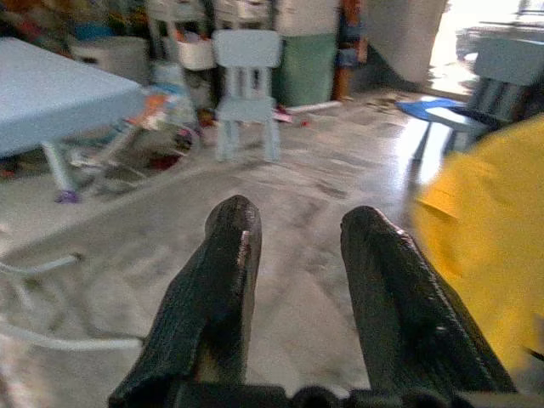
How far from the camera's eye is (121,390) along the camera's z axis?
61 mm

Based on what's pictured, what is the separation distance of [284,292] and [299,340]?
16.4 centimetres

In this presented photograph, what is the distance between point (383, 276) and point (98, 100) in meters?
0.50

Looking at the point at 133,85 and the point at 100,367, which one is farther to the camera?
the point at 100,367

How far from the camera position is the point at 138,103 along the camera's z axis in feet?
1.65

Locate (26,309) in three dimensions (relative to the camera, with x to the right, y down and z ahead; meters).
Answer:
(-0.702, 0.315, 0.992)

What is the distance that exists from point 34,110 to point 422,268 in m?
0.50

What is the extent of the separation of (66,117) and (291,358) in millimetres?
746

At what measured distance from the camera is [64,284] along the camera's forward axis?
1.07 metres

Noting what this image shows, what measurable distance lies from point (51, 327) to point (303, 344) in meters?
0.69

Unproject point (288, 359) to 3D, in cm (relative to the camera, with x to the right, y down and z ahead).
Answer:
(4.4, 40.8, 88.6)

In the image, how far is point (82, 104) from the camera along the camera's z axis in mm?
455

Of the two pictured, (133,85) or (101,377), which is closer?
(133,85)

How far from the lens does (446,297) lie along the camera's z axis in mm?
64

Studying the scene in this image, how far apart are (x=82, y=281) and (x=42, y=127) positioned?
2.610ft

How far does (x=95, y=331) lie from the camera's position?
0.94 m

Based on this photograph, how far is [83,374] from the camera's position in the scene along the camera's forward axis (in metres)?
0.86

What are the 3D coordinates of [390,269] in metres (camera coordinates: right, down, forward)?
(0.024, 0.014, 0.070)

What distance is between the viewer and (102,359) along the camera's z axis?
2.903 feet

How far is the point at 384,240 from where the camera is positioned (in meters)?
0.08
